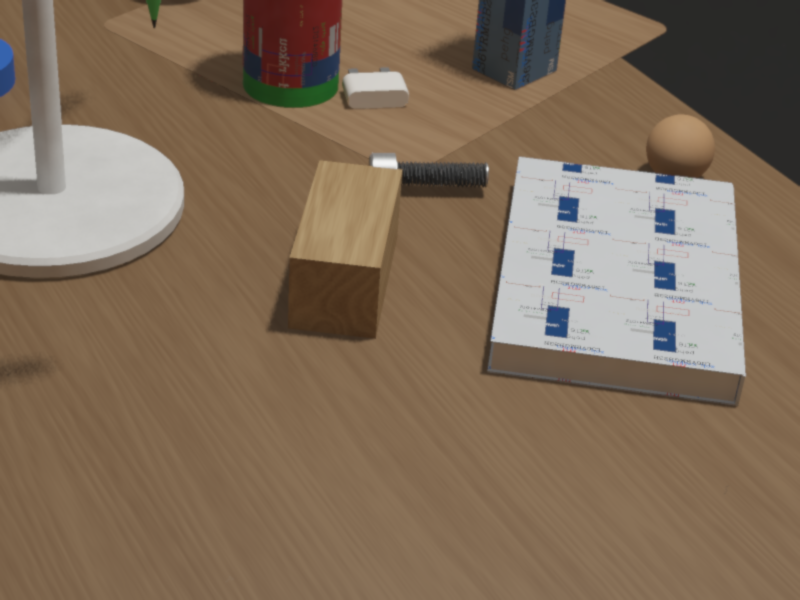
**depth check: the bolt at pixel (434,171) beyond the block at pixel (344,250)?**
Yes.

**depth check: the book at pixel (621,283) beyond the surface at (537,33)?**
No.

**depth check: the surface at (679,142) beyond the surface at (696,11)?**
No.

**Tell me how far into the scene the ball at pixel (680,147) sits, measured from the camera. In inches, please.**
About 38.5 in.

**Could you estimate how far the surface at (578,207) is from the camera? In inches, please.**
About 36.8 in.

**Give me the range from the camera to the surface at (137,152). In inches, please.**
About 38.1 in.

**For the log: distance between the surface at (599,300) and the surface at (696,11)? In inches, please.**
About 78.8 in.

